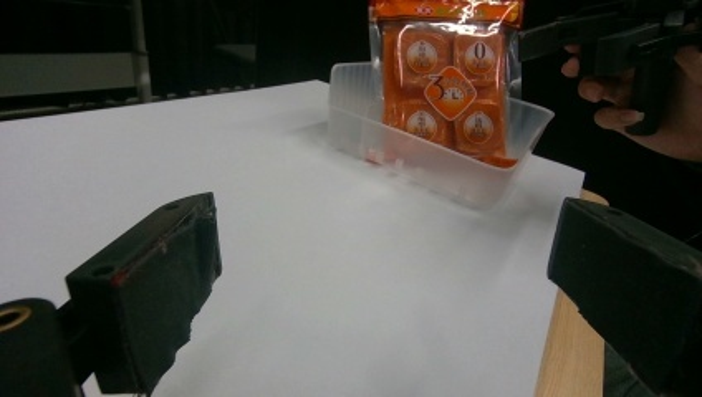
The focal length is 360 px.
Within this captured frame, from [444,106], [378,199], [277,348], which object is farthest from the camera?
[444,106]

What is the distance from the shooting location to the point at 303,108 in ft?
1.85

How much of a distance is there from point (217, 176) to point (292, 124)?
0.577 ft

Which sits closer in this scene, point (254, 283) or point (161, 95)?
point (254, 283)

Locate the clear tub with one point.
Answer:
(429, 156)

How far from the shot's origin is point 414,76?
39.3 centimetres

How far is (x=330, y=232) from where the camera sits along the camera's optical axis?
0.29 m

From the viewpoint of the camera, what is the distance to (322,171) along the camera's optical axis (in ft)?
1.26

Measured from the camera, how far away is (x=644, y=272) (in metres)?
0.07

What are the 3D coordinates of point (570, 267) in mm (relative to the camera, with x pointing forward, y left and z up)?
(87, -53, -17)

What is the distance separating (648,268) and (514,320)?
0.639 ft

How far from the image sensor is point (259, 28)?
1458mm

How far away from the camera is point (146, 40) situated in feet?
6.73

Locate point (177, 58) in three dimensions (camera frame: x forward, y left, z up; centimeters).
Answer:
(223.0, 108.1, 87.7)

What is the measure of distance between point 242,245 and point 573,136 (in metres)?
0.73

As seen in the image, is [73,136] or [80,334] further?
[73,136]

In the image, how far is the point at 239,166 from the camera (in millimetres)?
363

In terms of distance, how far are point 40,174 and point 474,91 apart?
0.40 metres
